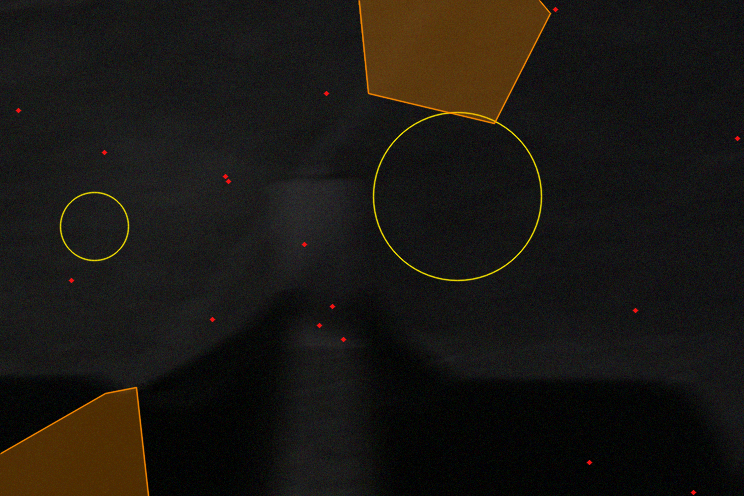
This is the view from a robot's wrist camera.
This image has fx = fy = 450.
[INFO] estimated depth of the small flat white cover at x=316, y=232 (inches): 6
